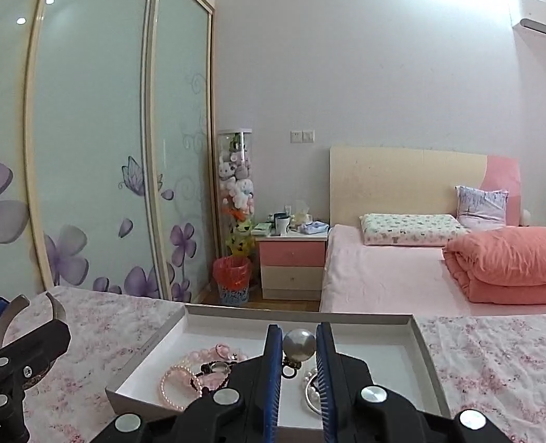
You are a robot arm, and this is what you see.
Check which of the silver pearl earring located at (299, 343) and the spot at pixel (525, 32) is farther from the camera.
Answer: The spot at pixel (525, 32) sits farther back.
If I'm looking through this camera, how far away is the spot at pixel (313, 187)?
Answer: Around 235.9 cm.
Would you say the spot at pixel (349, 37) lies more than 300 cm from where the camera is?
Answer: No
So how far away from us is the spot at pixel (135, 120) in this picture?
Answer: Its depth is about 150.2 cm.
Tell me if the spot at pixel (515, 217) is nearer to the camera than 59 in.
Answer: No
